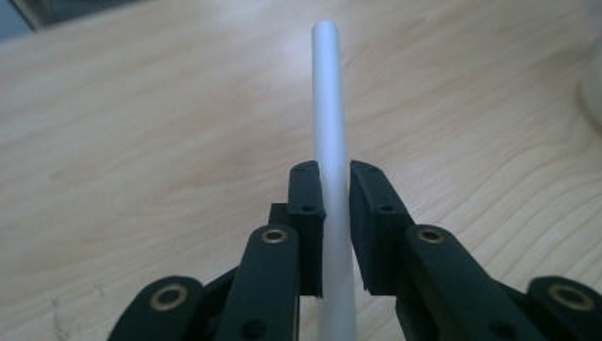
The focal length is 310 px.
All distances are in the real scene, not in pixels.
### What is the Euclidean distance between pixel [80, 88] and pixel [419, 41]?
28.0 cm

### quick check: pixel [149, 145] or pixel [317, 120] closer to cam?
pixel [317, 120]

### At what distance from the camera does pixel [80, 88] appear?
23.5 cm

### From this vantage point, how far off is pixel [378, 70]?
24.5 cm

